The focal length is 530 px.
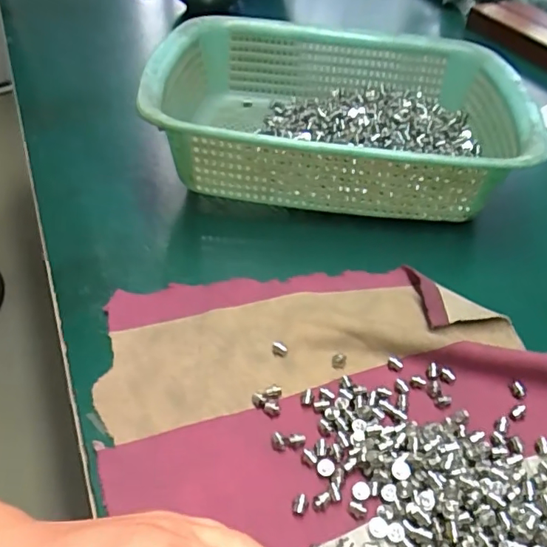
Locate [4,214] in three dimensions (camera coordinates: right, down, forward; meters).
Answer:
(-1.121, -0.244, 2.265)

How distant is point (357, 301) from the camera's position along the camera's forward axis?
1.158 ft

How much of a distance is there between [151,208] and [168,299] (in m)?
0.11

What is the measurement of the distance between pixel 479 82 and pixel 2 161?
87.33 inches

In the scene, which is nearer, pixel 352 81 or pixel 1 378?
pixel 352 81

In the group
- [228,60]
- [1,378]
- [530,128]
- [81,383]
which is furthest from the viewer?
[1,378]

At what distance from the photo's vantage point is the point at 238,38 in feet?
1.68

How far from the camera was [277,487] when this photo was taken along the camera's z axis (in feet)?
0.86

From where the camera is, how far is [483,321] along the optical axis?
327mm

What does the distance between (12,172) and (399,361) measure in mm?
2279

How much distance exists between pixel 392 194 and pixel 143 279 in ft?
0.61

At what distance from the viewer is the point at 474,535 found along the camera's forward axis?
0.23 meters

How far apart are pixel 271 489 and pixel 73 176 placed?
1.152 ft

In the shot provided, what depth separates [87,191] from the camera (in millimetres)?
463

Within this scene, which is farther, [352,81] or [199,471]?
[352,81]

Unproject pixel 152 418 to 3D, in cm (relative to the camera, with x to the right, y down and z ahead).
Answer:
(-6.5, 7.9, 29.0)

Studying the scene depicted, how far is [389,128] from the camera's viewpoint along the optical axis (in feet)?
1.42

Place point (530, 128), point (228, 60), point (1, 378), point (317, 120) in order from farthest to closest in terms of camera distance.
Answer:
point (1, 378) → point (228, 60) → point (317, 120) → point (530, 128)

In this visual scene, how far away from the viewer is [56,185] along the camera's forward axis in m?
0.49

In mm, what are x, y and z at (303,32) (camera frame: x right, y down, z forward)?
(27, -218, 482)

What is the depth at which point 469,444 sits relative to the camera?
0.27 m

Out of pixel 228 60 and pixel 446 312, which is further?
pixel 228 60

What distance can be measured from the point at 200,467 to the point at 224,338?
84mm
